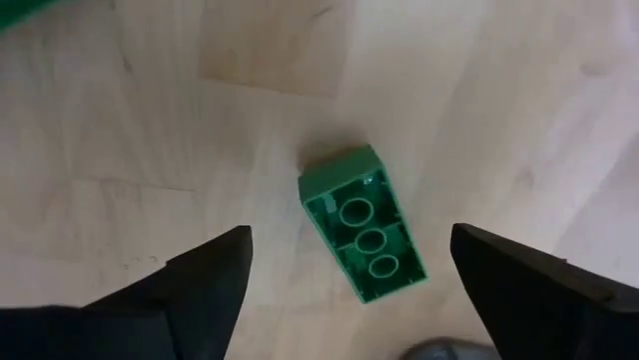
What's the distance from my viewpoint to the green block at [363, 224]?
around 12.3 centimetres
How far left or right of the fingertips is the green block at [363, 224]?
right by 0.6 centimetres
